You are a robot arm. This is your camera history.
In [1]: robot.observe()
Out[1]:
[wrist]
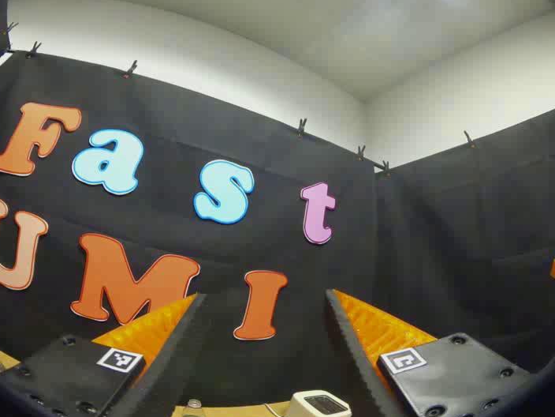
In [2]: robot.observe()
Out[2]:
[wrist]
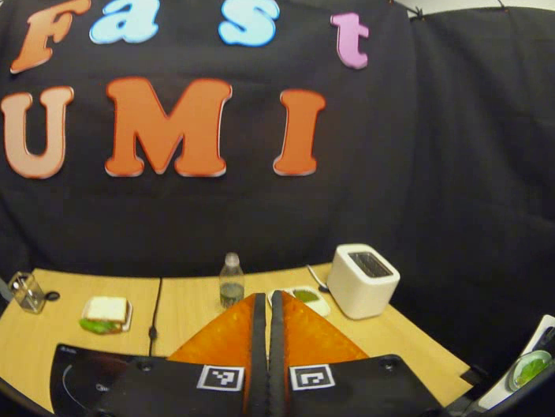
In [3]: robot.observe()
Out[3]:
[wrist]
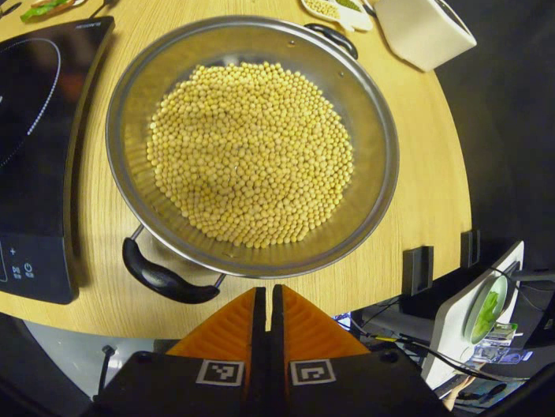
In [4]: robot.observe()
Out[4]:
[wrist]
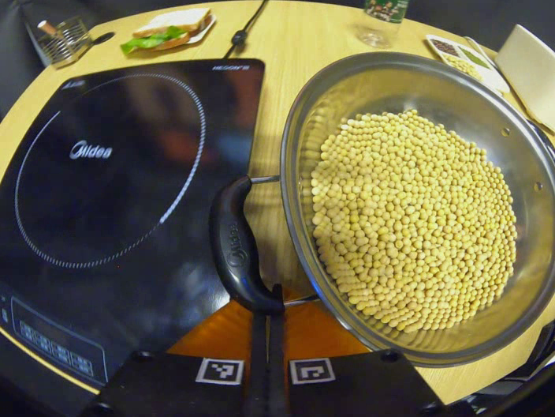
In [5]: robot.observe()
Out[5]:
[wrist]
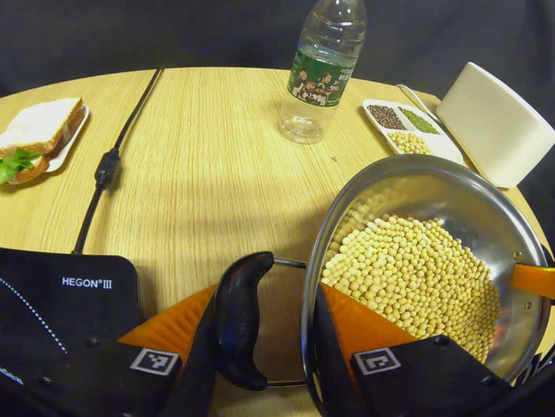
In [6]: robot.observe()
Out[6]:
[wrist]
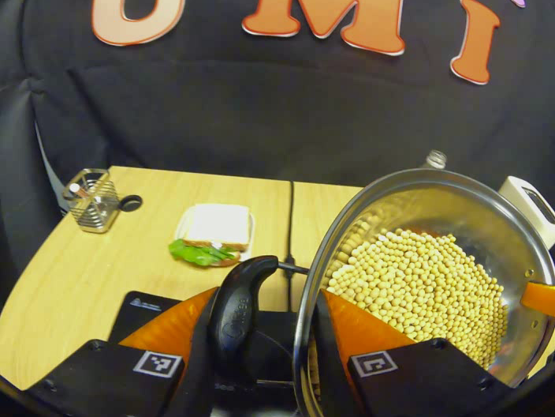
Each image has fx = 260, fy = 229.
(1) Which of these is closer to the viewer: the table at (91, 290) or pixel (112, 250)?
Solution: table at (91, 290)
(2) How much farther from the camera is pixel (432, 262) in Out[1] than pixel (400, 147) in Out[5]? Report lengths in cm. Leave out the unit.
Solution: 54.2
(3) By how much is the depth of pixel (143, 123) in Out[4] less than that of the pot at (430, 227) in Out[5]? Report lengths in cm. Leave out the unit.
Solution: 5.0
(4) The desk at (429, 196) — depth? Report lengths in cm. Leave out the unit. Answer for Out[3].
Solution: 31.7
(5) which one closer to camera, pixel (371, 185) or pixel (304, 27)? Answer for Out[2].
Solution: pixel (304, 27)
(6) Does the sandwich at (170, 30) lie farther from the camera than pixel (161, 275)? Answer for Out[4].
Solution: yes
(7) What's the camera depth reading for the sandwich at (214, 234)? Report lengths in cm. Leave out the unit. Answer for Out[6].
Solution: 39.8
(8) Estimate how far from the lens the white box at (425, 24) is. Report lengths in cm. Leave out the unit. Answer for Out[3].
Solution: 22.8
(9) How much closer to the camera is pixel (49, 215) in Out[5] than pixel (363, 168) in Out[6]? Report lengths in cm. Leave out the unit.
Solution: 47.3
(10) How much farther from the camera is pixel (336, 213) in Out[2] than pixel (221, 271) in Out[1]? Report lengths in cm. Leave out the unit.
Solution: 16.3
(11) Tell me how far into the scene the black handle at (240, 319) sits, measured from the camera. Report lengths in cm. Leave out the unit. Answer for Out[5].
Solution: 10.8
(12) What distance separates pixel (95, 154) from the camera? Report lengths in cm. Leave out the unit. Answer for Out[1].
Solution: 56.8
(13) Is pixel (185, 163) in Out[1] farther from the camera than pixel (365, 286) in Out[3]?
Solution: yes
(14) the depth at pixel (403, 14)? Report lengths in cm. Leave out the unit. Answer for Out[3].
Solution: 26.1
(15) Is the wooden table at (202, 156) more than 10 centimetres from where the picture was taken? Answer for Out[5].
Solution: yes
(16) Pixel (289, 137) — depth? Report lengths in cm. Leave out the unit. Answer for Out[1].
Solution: 86.3
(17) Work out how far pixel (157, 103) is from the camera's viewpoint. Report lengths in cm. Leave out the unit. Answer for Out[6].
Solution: 51.7
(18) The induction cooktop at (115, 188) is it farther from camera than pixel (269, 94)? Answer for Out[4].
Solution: no
